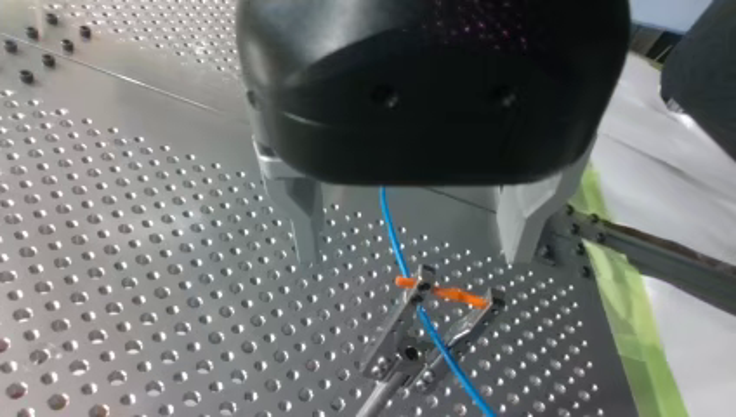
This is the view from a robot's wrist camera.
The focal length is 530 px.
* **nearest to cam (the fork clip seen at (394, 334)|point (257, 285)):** fork clip seen at (394, 334)
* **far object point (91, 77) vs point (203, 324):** point (91, 77)
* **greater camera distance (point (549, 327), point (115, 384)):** point (549, 327)
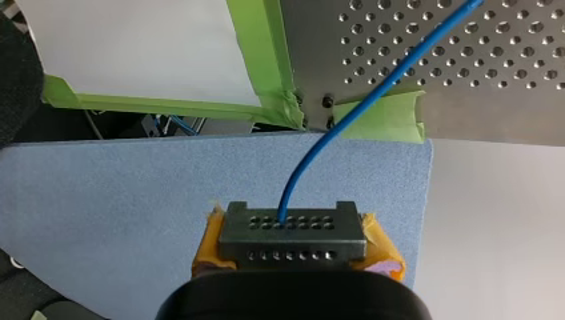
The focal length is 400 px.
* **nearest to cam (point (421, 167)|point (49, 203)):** point (421, 167)
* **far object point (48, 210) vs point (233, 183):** point (48, 210)
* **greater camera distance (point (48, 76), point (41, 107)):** point (41, 107)
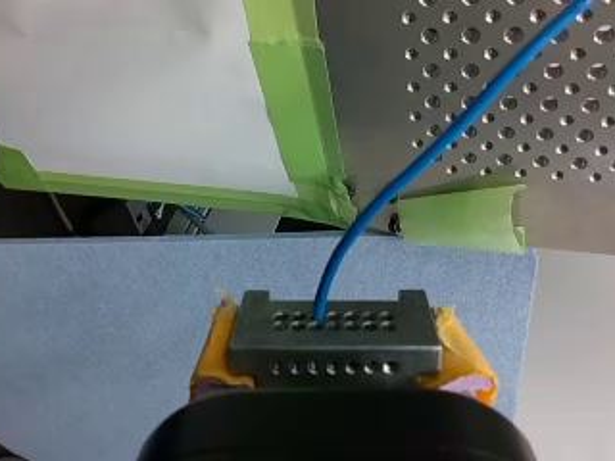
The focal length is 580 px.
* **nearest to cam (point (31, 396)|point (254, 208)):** point (254, 208)
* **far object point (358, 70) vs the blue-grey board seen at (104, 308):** blue-grey board seen at (104, 308)
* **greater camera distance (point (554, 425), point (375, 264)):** point (554, 425)
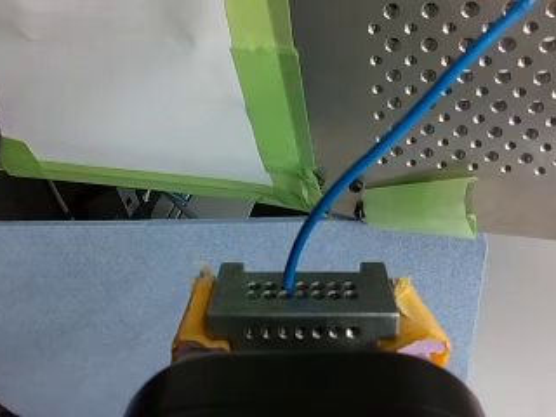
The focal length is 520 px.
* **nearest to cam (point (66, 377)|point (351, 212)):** point (351, 212)
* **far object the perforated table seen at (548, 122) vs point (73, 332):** point (73, 332)
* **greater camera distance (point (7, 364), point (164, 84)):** point (7, 364)
